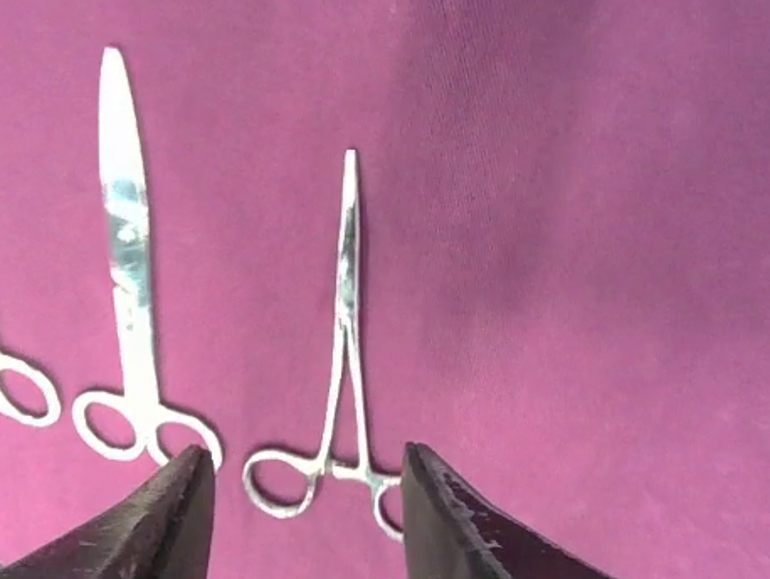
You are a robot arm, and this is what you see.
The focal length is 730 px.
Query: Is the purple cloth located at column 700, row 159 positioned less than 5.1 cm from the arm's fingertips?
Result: No
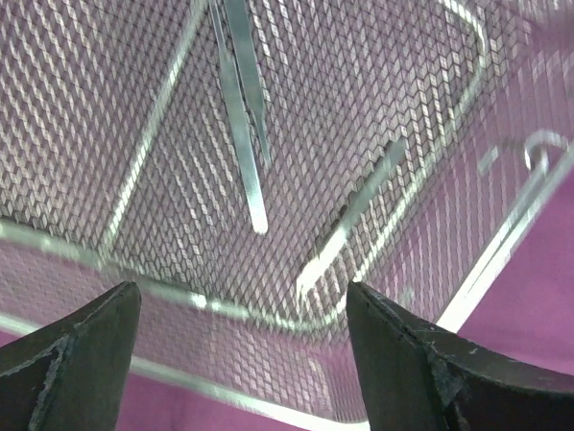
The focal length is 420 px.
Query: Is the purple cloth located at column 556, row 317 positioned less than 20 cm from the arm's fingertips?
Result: No
